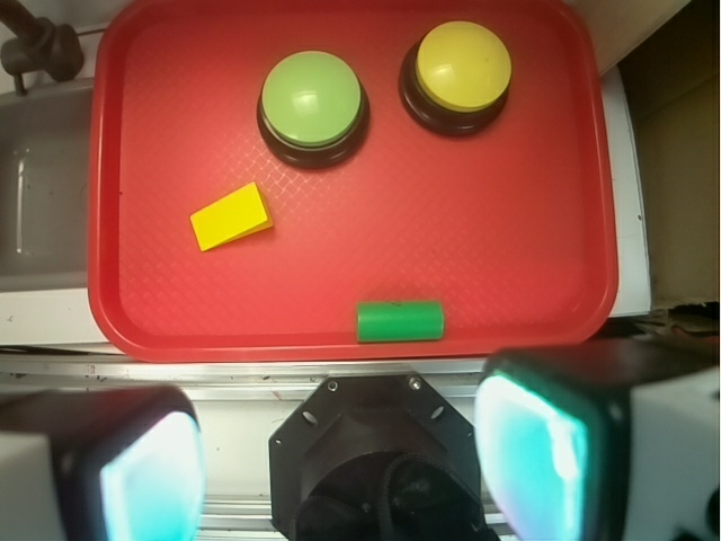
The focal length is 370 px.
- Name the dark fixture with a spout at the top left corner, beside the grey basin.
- A tap
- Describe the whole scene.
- A red tray holds two domed push buttons, one pale green and one yellow, along with a yellow wedge-shaped block and a green cylinder. A grey sink with a tap is at the left, and metal rails run below the tray. Two gripper fingers with glowing, bluish-white pads reach in from the bottom corners.
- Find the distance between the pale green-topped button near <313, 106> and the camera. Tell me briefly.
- In this image, the depth of the pale green-topped button near <313, 106> is roughly 258 millimetres.
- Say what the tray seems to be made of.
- The tray seems to be made of textured plastic.
